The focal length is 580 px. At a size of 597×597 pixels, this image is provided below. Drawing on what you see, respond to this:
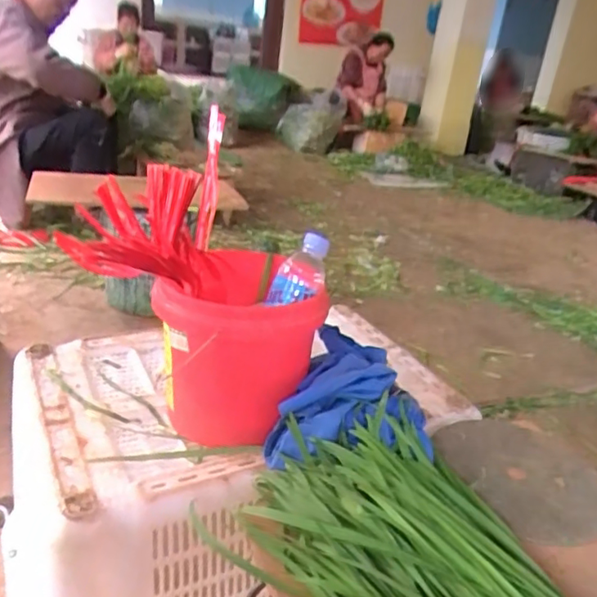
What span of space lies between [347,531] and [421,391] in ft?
1.285

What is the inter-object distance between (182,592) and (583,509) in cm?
46.0

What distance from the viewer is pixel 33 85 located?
2.039 m

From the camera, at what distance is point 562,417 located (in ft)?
5.125

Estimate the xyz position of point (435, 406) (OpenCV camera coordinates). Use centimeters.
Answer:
(20.3, 16.0, 85.6)

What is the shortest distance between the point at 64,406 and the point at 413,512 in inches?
18.04

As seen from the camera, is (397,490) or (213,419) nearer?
(397,490)

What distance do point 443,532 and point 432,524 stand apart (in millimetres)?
13

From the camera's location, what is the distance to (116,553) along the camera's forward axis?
1.914 feet

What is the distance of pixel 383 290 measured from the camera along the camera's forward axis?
2.380 metres

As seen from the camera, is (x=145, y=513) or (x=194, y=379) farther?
(x=194, y=379)

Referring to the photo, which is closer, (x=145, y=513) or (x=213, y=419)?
(x=145, y=513)

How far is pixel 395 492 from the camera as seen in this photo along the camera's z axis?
1.871 feet

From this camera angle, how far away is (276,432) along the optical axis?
0.681 meters

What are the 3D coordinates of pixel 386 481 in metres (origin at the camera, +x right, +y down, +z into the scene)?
(0.089, 0.185, 0.586)

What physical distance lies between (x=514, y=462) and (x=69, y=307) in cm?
153.6

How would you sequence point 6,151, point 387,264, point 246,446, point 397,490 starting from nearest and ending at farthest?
1. point 397,490
2. point 246,446
3. point 6,151
4. point 387,264

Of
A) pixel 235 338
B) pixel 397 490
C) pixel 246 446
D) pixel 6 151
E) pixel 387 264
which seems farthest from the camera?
pixel 387 264

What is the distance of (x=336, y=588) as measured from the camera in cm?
48.5

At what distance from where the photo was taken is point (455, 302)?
231.6cm

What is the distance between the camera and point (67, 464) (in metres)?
0.644

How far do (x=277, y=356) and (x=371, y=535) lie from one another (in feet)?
0.688

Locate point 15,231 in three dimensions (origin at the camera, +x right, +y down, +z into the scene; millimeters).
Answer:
(-1123, -268, 2298)
